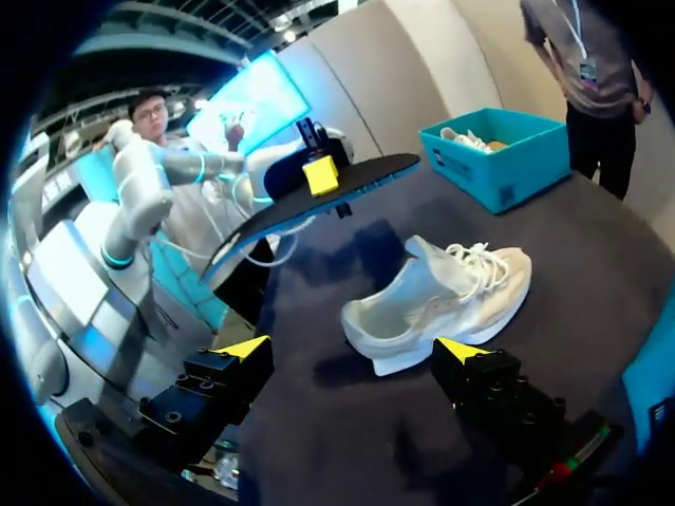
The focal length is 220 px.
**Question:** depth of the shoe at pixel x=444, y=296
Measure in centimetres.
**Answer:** I'd say 21.4 cm.

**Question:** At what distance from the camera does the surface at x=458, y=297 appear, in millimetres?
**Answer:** The surface at x=458, y=297 sits about 215 mm away.

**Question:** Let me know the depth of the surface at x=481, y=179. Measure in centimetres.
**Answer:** It's 37.6 cm away.

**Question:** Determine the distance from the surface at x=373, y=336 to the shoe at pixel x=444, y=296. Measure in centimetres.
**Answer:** Approximately 10.8 cm.

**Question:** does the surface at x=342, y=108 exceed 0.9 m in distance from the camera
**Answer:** yes

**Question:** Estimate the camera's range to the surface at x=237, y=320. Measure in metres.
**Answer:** Estimated at 2.132 m.

